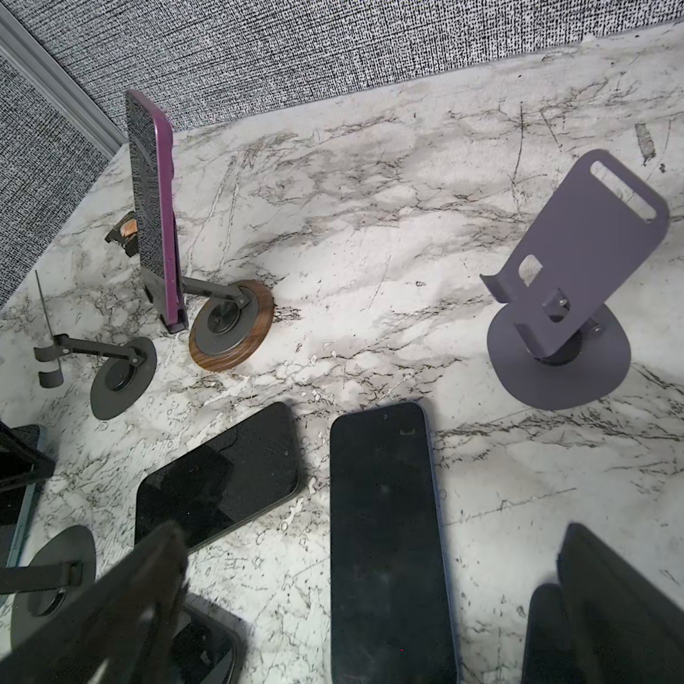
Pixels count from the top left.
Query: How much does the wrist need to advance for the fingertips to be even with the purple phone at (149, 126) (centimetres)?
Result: About 21.2cm along the axis.
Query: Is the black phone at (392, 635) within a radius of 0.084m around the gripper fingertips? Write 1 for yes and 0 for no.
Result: 0
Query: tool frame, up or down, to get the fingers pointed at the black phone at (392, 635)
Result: Move down.
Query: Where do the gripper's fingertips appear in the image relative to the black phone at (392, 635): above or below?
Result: In the image, the gripper's fingertips are above the black phone at (392, 635).
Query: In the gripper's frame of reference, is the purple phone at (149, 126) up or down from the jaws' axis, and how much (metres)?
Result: It's 0.088m up in the gripper's frame.
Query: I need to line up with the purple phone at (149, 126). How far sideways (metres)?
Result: Something like 0.149m left.
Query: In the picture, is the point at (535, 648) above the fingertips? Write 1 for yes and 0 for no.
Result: 0.
